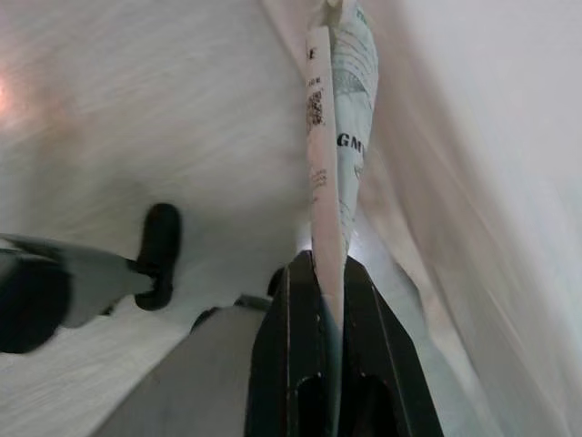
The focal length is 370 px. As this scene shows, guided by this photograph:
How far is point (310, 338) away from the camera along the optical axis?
67mm

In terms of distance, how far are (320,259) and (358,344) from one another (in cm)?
2.0

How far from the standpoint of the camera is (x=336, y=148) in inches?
3.75

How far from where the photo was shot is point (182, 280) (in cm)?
67.3

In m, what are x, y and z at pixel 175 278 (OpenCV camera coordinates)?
(-0.212, 0.118, 0.673)

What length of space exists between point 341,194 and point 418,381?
4.4 centimetres

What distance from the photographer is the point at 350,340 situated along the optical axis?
0.068 m

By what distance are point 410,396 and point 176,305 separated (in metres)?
0.661

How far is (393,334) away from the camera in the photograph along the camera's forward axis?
0.231 ft

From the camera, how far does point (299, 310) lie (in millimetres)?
72

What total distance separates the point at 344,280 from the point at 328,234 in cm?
1.1

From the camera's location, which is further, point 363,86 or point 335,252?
point 363,86

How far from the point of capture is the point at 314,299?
0.242 feet

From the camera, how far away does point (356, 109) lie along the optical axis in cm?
10.6

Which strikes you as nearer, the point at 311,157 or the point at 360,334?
the point at 360,334

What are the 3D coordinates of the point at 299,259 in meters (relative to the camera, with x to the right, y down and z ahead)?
(0.002, 0.011, 0.089)

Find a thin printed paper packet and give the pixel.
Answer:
(337,119)
